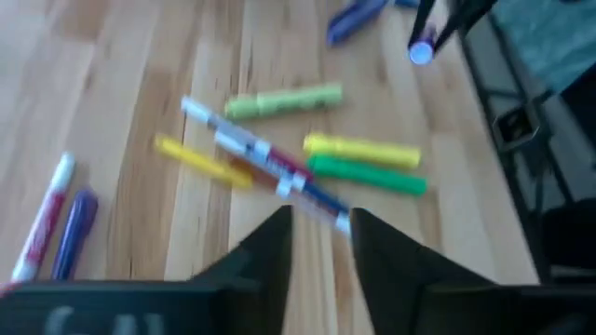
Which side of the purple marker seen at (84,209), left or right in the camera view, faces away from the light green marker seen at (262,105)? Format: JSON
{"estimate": "left"}
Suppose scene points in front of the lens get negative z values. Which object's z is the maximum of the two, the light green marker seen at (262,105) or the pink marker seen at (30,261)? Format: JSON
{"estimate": "the pink marker"}
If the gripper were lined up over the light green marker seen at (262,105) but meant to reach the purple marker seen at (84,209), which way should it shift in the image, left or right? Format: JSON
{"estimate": "left"}
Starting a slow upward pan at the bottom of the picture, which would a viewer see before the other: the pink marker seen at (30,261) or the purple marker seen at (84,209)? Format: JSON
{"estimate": "the pink marker"}
